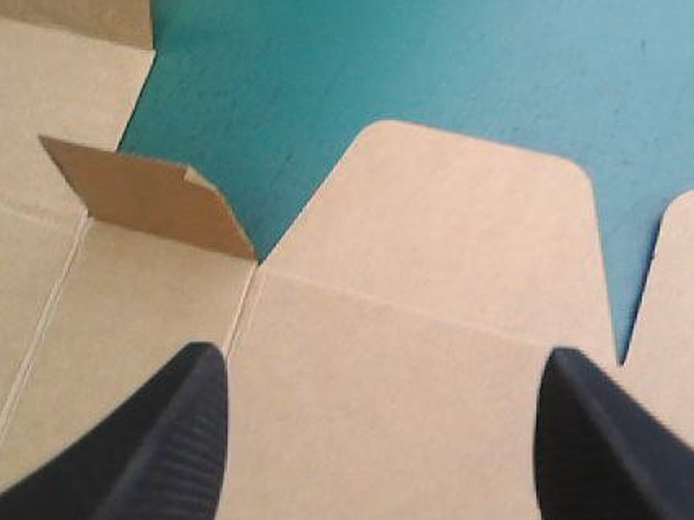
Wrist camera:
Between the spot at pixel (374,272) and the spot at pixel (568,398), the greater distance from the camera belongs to the spot at pixel (374,272).
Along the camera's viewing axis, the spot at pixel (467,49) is 428 millimetres out.
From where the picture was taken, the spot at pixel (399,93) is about 427 millimetres away.
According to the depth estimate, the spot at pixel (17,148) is 444 millimetres from the camera.
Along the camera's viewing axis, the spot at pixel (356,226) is 411 millimetres out.
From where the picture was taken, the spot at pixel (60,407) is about 406 millimetres away.
